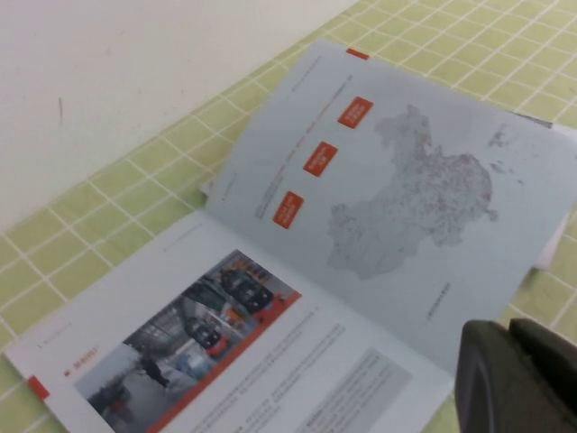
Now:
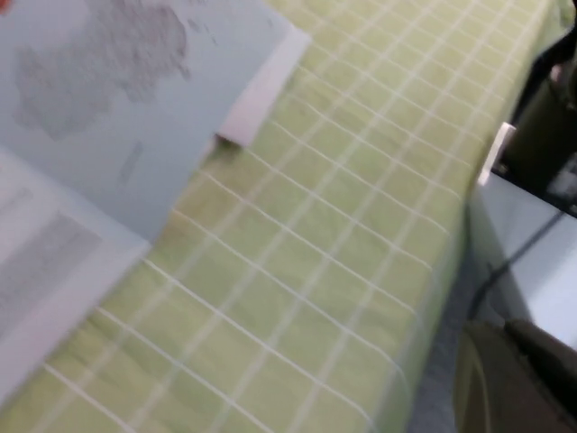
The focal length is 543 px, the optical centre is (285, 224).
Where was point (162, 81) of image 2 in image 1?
[468, 225]
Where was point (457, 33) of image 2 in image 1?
out of view
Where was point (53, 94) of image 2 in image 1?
[364, 240]
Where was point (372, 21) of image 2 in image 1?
out of view
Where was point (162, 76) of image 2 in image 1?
[468, 220]
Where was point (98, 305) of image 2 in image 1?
out of view
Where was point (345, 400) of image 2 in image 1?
out of view
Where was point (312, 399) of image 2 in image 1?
out of view
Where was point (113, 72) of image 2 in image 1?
[418, 219]
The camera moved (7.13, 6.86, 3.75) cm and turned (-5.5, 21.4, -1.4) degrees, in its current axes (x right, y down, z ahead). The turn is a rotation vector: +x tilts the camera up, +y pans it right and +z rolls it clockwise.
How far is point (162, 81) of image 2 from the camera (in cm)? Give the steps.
In image 1: (468, 225)
Lens distortion: small
With the camera's turn undone = (468, 225) rotated by (5.5, -21.4, 1.4) degrees = (259, 175)
Shift in x = 259 - 162 = 97 px
Pixels from centre = 259 - 285 = -26 px
Depth = (focal length * move right - pixels from centre * move ahead) / shift = (543 * 7.13 - (-26) * 3.75) / 97 = (3871.59 - (-97.5)) / 97 = 3969.09 / 97 = 40.9 cm
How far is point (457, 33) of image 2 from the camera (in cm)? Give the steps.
In image 1: out of view, so can't triangulate
Depth: about 68.7 cm
